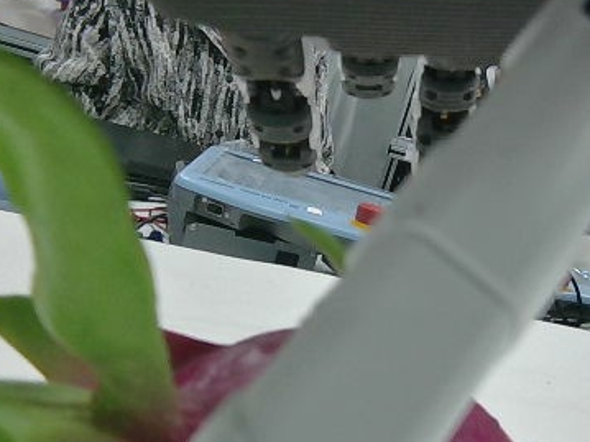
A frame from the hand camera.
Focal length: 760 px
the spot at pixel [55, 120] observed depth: 3.6 inches
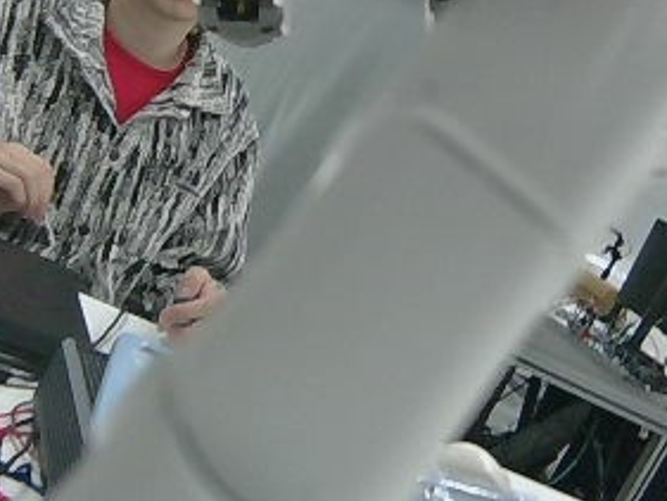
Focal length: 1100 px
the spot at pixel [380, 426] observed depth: 2.5 inches
